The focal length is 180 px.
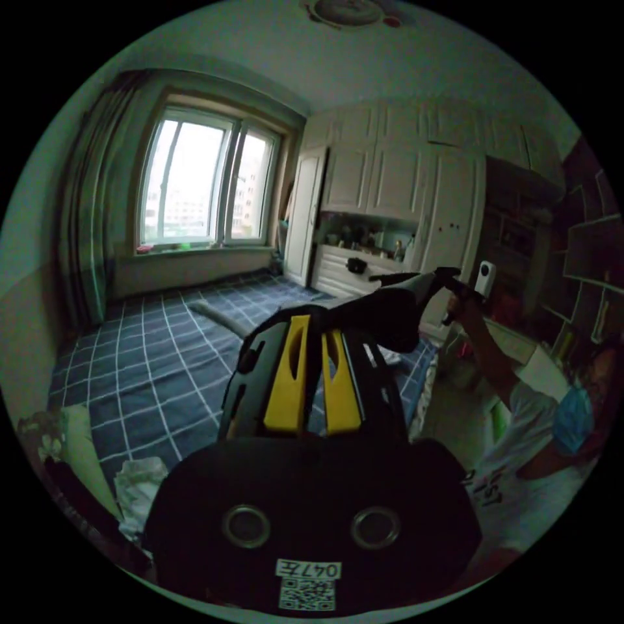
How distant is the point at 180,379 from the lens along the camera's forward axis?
2.363 ft

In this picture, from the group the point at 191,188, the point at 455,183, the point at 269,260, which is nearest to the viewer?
the point at 455,183

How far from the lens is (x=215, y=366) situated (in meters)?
0.87

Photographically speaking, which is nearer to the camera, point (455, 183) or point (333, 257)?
point (455, 183)

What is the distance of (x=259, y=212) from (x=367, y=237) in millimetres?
1600

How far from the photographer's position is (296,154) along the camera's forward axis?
206.1cm

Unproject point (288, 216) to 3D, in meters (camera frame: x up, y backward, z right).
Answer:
(1.371, -2.276, -0.348)

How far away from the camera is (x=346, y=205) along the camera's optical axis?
69.36 inches

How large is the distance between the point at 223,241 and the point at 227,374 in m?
1.85

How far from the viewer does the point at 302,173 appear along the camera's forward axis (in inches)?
76.66

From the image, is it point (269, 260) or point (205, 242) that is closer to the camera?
point (205, 242)

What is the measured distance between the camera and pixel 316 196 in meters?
1.88

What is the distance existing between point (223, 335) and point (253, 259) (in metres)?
1.50

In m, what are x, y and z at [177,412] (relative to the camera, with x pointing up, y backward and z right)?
(-0.389, -0.565, -0.560)

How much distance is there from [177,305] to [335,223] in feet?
6.30

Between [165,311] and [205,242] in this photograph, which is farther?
[205,242]

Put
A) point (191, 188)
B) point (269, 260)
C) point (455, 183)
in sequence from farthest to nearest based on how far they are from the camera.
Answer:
point (269, 260), point (191, 188), point (455, 183)

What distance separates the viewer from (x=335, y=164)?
1.69 meters

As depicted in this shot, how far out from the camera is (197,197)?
5.712 ft

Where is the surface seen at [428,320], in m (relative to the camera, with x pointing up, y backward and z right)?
(-0.033, -1.534, 1.078)

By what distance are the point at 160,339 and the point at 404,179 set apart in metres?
2.39

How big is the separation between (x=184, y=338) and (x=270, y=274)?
1.72m

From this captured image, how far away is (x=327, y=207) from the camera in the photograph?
189.8cm
